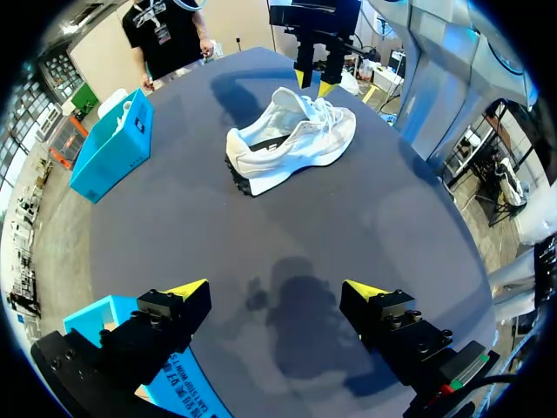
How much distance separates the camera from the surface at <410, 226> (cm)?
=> 28.3 centimetres
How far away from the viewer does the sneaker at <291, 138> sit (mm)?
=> 265 millimetres
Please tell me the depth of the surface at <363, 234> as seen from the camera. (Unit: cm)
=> 29.1 centimetres
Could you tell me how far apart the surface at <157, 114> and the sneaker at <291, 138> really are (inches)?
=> 25.0 inches
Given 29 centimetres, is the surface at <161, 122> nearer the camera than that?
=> No
